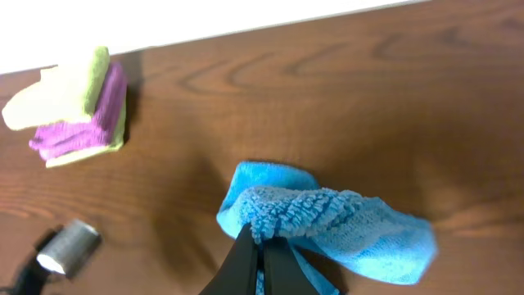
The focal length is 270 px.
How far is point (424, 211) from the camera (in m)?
0.302
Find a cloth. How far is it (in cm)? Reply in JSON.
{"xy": [62, 138], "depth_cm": 43.2}
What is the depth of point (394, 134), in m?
0.344
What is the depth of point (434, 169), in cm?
31.5
